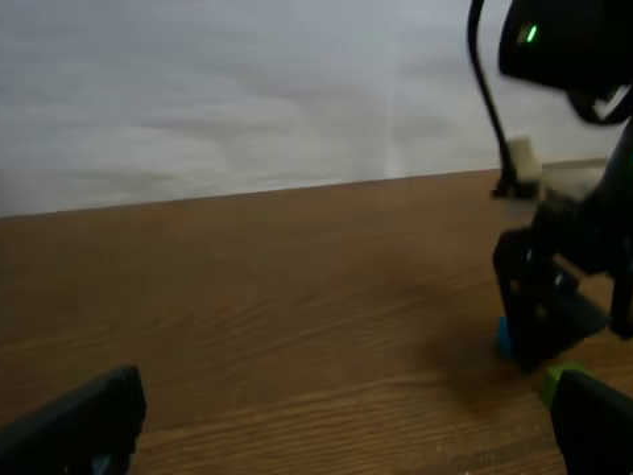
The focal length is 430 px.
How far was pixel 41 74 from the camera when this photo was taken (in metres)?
0.524

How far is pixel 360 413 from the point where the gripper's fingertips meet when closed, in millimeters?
225

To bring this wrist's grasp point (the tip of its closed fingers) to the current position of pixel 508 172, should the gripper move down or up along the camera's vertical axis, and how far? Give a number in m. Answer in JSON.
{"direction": "up", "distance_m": 0.081}

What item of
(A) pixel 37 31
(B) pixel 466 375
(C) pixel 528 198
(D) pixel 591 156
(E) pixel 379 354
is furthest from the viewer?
(D) pixel 591 156

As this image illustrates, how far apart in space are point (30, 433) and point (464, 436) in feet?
0.908

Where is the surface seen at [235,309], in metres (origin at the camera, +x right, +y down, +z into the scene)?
(-0.076, 0.068, 0.409)

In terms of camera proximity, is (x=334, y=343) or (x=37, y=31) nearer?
(x=334, y=343)

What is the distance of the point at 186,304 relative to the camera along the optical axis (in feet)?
1.371

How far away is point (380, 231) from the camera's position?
53.1 centimetres

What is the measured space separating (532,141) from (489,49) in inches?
7.30

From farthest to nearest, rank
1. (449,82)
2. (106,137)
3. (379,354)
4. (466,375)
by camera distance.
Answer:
(449,82) → (106,137) → (379,354) → (466,375)

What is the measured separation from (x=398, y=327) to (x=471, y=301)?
0.084 meters

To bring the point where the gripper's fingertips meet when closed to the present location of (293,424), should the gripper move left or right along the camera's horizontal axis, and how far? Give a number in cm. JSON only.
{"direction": "left", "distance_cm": 2.2}

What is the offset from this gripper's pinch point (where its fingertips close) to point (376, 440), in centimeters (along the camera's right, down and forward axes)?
(3.4, 10.0, 18.7)

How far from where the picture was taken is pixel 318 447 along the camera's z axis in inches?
11.01

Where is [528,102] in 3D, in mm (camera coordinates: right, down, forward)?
(340, -217, 662)

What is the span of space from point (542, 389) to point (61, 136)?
1.986ft

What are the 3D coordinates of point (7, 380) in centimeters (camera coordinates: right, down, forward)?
(-23.8, 11.1, 34.3)

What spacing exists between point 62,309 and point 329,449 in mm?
292

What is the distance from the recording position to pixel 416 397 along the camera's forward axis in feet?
1.020

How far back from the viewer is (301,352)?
355 mm

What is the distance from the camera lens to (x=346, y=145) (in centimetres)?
64.1

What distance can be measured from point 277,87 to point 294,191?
0.149m

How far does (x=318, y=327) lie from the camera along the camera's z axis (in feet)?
1.255

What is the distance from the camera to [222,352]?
0.359m

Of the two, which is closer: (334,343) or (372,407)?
(372,407)
